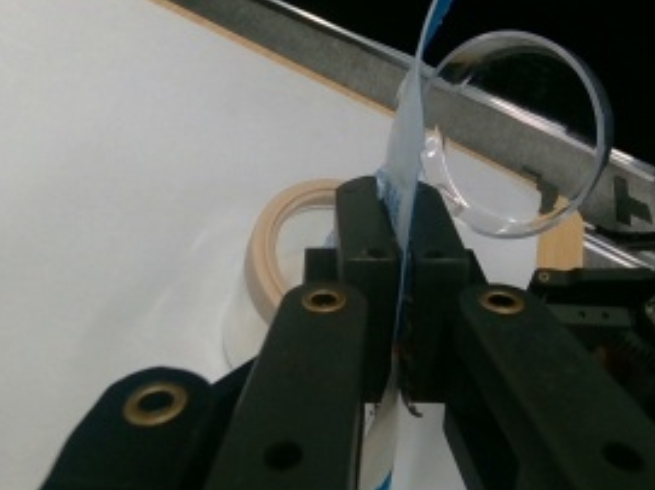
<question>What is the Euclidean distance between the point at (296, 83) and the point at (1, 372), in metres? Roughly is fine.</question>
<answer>0.27</answer>
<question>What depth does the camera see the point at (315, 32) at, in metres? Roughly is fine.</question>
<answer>1.43</answer>
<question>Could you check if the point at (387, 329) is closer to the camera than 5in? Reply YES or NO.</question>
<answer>YES</answer>
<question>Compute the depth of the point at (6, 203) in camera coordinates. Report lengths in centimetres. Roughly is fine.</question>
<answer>28</answer>
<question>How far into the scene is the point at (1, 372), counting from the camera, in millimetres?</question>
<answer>242</answer>
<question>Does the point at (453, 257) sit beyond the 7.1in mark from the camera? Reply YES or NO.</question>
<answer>NO</answer>
